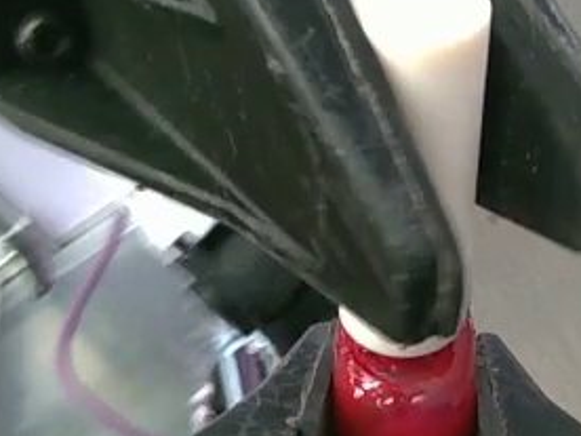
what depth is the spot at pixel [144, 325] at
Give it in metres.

Estimated at 0.720 metres.

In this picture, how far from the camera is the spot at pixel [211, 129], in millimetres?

101 millimetres, roughly.

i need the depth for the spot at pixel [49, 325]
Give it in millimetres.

Depth: 793 millimetres.

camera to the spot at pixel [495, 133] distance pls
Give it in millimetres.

The camera is 90 millimetres from the spot at pixel [495, 133].

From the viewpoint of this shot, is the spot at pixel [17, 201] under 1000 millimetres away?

yes

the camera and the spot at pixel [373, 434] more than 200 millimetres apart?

no

